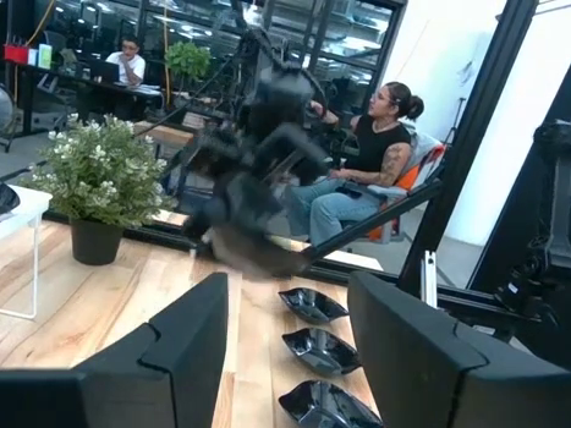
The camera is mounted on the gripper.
Q: How far would the fingers have to move in a straight line to touch the leaf-shaped black plate at column 334, row 417?
A: 35.3 cm
